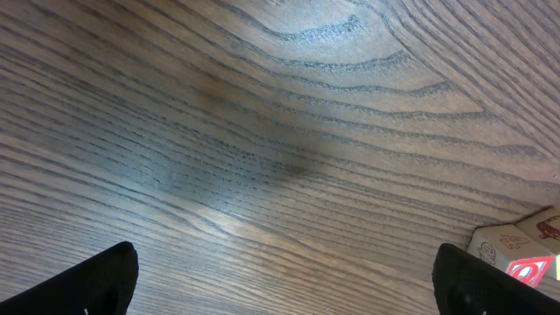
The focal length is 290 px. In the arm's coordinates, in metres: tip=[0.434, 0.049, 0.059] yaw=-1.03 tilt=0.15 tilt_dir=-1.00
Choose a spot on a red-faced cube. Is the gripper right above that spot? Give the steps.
Red-faced cube: at (504, 248)
Going straight down, the gripper lands at: (261, 167)
Offset right in the picture ~ 0.156 m
Offset up in the picture ~ -0.060 m
Picture right, in the arm's axes = (cos(yaw), sin(yaw)) = (cos(-1.03), sin(-1.03)) = (0.515, -0.857)
Picture up, in the arm's axes = (-sin(yaw), cos(yaw)) = (0.857, 0.515)
Move = offset right * picture right + offset up * picture up = 0.156 * (0.515, -0.857) + (-0.060) * (0.857, 0.515) = (0.029, -0.165) m
Target = tip + move = (0.434, 0.049) + (0.029, -0.165) = (0.463, -0.116) m
Distance to move = sqrt(0.029**2 + (-0.165)**2) = 0.168 m
Lined up (within 0.02 m)? 0.168 >= 0.02, so no
